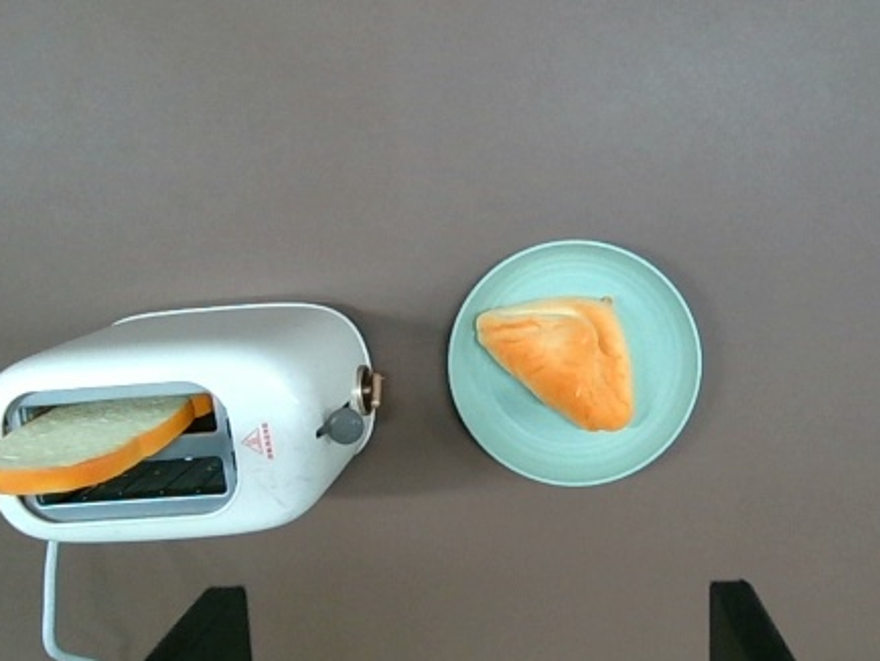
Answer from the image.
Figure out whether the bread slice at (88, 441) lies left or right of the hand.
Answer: left
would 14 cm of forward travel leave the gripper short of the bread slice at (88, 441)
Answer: yes
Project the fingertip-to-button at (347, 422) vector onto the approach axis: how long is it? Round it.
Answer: 35 cm
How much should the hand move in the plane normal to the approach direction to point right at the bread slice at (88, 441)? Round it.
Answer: left by 26 cm / down by 6 cm
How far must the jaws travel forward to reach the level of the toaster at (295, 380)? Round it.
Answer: 34 cm
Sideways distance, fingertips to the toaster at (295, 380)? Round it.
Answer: left by 14 cm
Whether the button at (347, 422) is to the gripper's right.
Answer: no
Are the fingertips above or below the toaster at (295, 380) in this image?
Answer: below
